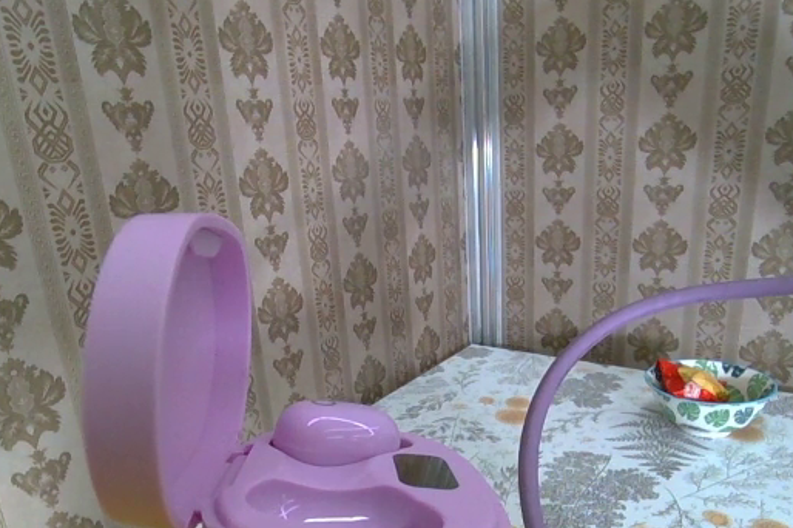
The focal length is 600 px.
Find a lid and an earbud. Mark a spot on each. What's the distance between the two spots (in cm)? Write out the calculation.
Lid: pixel (198, 306), depth ≈ 9.4 cm
Earbud: pixel (324, 434), depth ≈ 9.1 cm
Difference in the image plane ≈ 2.8 cm
Depth difference = 9.4 - 9.1 = 0.3 cm
Total distance = √(difference in the image plane² + depth difference²) = √(2.8² + 0.3²) = 2.8 cm
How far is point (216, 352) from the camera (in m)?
0.103
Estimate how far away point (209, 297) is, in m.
0.097
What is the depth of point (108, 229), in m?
0.503
